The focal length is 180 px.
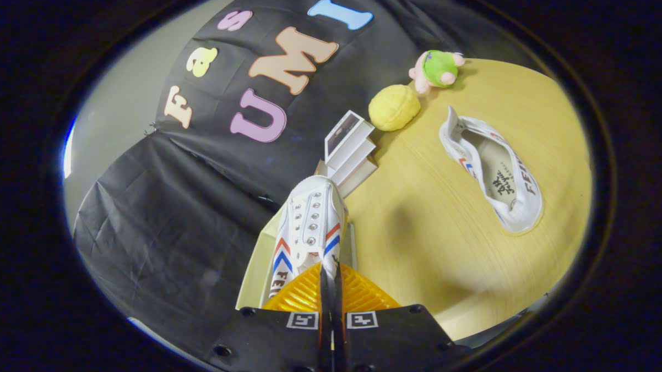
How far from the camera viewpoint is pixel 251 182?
1162mm

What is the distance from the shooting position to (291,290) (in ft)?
0.314

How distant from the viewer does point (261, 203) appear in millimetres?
1168

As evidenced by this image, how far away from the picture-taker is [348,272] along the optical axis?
12.1 centimetres

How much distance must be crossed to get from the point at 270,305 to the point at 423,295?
0.197m

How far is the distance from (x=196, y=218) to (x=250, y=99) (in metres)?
0.826

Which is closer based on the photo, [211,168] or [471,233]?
[471,233]

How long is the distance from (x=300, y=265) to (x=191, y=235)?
0.979 m

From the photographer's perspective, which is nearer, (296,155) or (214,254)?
(214,254)

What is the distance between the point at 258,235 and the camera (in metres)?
1.015

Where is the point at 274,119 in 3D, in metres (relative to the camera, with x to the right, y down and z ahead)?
(-0.310, -0.425, 0.900)

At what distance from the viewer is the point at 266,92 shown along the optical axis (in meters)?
0.789

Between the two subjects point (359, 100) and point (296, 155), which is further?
point (296, 155)

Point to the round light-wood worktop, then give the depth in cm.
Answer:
[433, 242], 21.3 cm

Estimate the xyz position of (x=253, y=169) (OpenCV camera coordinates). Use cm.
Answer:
(-51.1, -12.7, 111.6)

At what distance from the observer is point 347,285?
0.343 feet

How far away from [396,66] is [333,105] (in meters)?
0.394

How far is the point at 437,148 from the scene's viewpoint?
31.4cm
